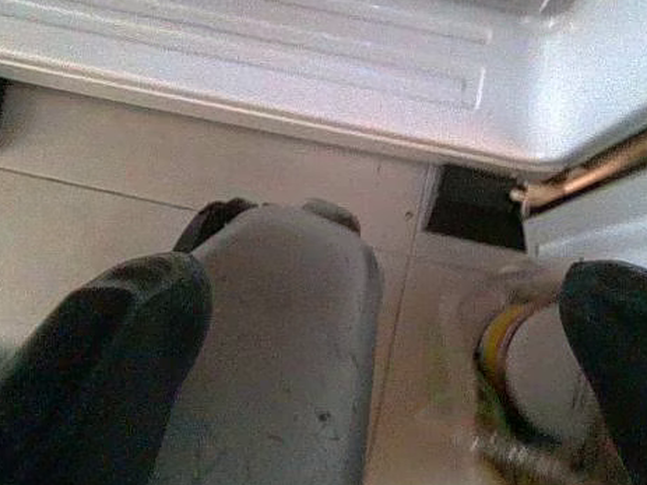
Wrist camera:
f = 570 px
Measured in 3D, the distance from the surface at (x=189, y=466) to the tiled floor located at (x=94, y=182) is 53 centimeters.
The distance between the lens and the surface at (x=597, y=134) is 36 centimeters.
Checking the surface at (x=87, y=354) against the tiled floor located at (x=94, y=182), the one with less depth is the surface at (x=87, y=354).
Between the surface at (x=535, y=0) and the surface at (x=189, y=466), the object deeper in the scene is the surface at (x=535, y=0).
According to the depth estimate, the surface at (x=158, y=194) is 56 centimeters from the camera.
